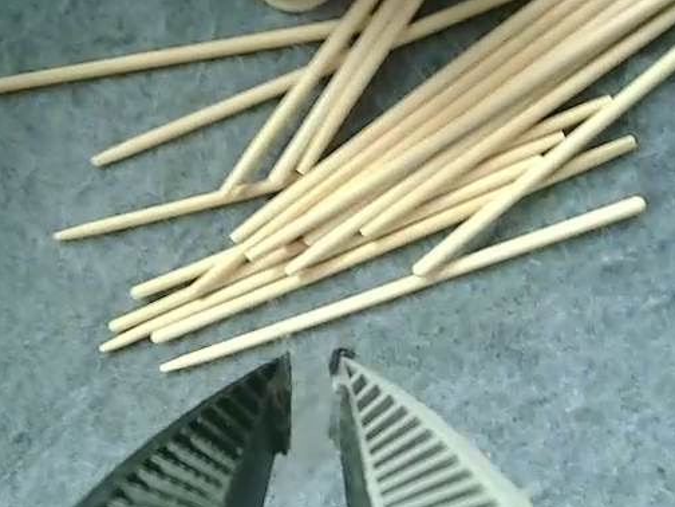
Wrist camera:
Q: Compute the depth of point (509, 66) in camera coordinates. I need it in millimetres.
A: 210 mm
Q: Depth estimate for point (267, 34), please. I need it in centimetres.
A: 23.2 cm
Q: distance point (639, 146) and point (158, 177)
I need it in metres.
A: 0.182 m
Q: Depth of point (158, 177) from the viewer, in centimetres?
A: 25.3 cm
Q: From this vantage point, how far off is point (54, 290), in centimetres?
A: 27.0 cm
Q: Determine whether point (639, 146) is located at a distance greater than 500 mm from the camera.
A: no
